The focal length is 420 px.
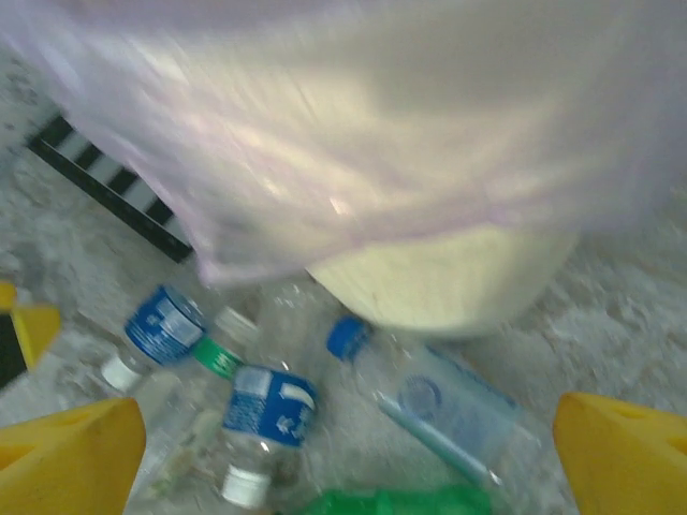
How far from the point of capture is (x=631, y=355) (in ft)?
0.982

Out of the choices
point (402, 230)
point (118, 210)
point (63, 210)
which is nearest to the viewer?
point (402, 230)

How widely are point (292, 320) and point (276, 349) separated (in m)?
0.029

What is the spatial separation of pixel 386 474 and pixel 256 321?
0.572 ft

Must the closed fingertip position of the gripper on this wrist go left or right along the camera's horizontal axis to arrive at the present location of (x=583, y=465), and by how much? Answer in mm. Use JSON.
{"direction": "right", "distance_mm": 47}

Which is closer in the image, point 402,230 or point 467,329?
point 402,230

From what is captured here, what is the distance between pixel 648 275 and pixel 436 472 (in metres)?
0.221

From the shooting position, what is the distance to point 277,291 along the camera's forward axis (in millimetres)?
399

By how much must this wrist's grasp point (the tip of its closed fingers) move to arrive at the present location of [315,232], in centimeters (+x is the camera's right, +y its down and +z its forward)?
(-1.1, -4.4, 4.1)

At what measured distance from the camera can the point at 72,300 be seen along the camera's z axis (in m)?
0.464

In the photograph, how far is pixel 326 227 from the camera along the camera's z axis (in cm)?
13.2

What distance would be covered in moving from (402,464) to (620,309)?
0.202m

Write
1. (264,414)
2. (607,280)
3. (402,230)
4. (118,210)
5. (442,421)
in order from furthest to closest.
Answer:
(118,210) > (607,280) > (264,414) > (442,421) > (402,230)

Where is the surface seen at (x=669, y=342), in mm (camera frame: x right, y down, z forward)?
(232, 61, 297)

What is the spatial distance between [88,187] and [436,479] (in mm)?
469

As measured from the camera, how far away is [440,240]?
15.9 cm

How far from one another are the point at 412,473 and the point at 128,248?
381 millimetres

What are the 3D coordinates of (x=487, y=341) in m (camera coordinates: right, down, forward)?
(0.113, 0.066, 0.330)

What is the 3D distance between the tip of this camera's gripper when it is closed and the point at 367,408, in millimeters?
253

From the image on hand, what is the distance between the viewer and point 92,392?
1.329 ft

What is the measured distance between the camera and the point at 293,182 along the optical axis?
11.6 centimetres

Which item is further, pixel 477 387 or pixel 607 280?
pixel 607 280

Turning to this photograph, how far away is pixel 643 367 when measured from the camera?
29.4cm

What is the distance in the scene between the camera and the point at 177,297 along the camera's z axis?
1.174ft

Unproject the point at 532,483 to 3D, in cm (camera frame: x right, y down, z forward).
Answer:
(12.8, 15.3, 28.2)

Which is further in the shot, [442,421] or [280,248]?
[442,421]

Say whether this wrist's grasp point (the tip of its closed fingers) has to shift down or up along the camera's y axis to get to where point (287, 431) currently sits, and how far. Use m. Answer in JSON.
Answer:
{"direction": "down", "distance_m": 0.086}
